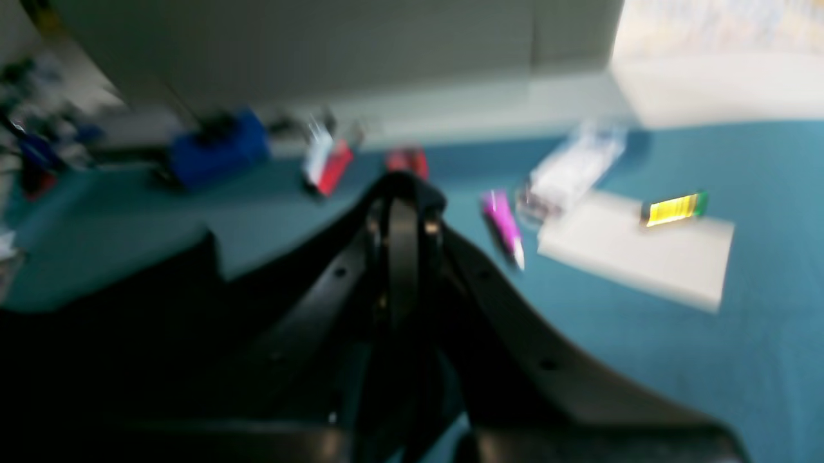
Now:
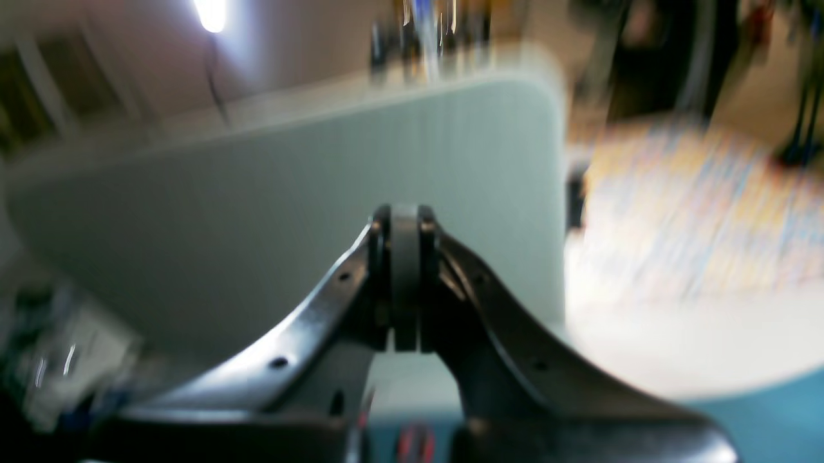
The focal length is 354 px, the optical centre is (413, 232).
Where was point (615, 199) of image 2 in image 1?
out of view
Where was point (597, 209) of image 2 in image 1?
out of view
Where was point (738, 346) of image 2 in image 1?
out of view
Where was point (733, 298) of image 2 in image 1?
out of view
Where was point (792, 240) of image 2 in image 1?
out of view
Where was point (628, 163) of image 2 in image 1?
out of view
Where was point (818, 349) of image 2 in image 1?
out of view
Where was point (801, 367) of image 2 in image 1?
out of view
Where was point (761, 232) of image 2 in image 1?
out of view
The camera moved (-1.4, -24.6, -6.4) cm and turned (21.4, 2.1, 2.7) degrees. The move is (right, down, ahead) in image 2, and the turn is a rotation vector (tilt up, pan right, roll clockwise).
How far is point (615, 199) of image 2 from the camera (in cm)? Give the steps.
In image 1: out of view, so can't triangulate
Depth ≈ 97.0 cm
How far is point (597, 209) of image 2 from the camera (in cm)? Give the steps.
In image 1: out of view, so can't triangulate
Depth ≈ 94.4 cm
